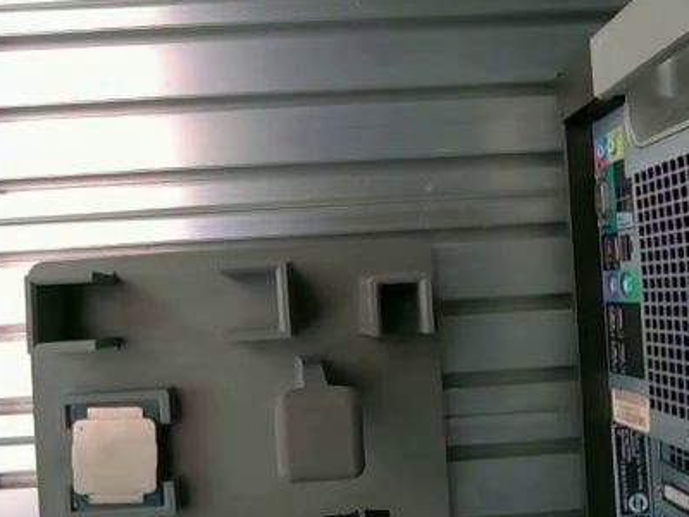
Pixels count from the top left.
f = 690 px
From this vantage point, how far off is pixel [2, 388] (mm)? No need to be exact. Leave out the unit.
Answer:
362
From this vantage point, how far off is pixel [324, 218] (mm)? No need to be exact. Leave out the unit.
Answer:
377
From this vantage point, how far off is the ribbed metal table at pixel [202, 66] (mm)? No need to be exact. Leave out the unit.
Answer:
378
From this vantage point, how far off is pixel [45, 267] (mm)? No need to be exact. Leave out the unit.
Answer:
360
From this vantage point, how far off is pixel [347, 390] (mm)? No need to be exact. Leave out the unit.
Answer:
230
From this vantage point, how far off is pixel [650, 171] (mm)? No need to be exact. Leave out the unit.
Answer:
315
Need depth of pixel [316, 302] from the camera. Measure in mm. No need to be exact. Leave out the unit.
Answer:
368
Taking depth into account, what's the distance between pixel [2, 388] and the ribbed metal table at pixel [202, 66] (mm)? No need to be exact. Leave out the unit.
Answer:
208
